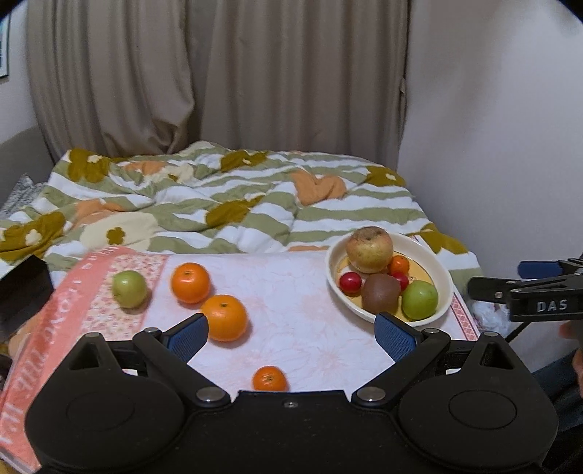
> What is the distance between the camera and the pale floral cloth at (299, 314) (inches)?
14.0 inches
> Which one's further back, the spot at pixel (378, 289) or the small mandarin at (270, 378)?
The spot at pixel (378, 289)
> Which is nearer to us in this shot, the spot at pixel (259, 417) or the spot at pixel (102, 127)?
The spot at pixel (259, 417)
